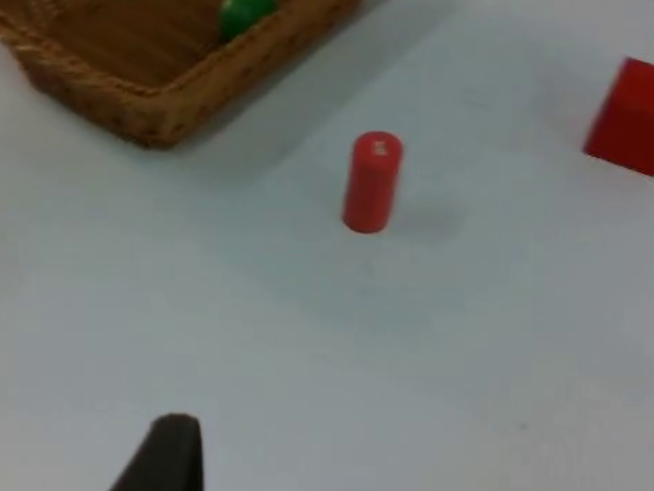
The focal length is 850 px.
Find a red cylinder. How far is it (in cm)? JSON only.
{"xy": [376, 155], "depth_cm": 47.9}
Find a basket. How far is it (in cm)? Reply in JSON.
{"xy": [106, 17], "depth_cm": 64.5}
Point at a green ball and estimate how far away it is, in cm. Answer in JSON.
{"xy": [246, 6], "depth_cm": 58.9}
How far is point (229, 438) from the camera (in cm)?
42.9
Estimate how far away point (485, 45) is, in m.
0.65
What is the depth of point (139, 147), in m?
0.57
